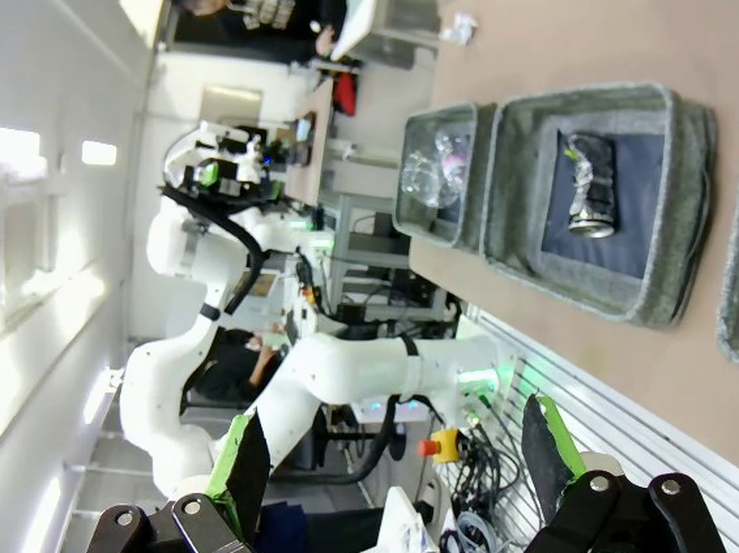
I'm trying to figure out if the surface at [188, 175] or the surface at [328, 322] is closer to the camera. Which?
Answer:
It looks like the surface at [188, 175] is nearer.
Give me the range from the camera to the surface at [5, 475].
Answer:
Looks like 79.8 in.
Give me the depth of the surface at [465, 524].
Answer:
Approximately 35.6 in.
Could you estimate how far the surface at [325, 261] is from the camera?
Answer:
Maybe 84.9 in.
Can you estimate how far the surface at [188, 175] is from the surface at [709, 428]?
Answer:
roughly 29.9 in
